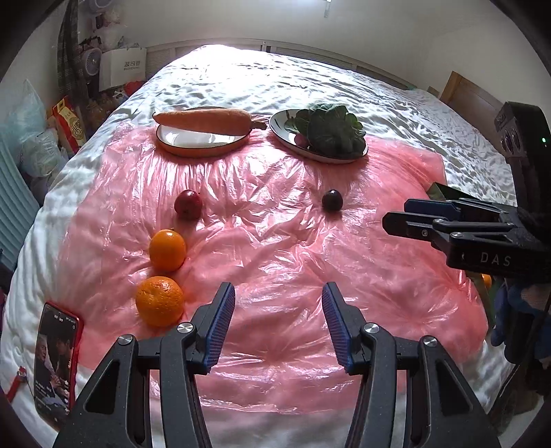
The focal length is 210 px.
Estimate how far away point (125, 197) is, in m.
0.206
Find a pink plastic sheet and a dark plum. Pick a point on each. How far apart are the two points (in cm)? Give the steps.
Pink plastic sheet: at (275, 241), depth ≈ 21.1 cm
Dark plum: at (332, 200), depth ≈ 25.4 cm
Difference in the image plane ≈ 8.6 cm
Depth difference = 25.4 - 21.1 = 4.3 cm
Distance = sqrt(difference in the image plane^2 + depth difference^2) = sqrt(8.6^2 + 4.3^2) = 9.6 cm
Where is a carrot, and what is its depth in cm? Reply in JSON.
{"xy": [206, 120], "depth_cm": 29.8}
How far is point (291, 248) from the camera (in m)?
0.210
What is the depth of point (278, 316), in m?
0.163
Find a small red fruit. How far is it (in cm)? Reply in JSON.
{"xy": [187, 203], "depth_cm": 21.4}
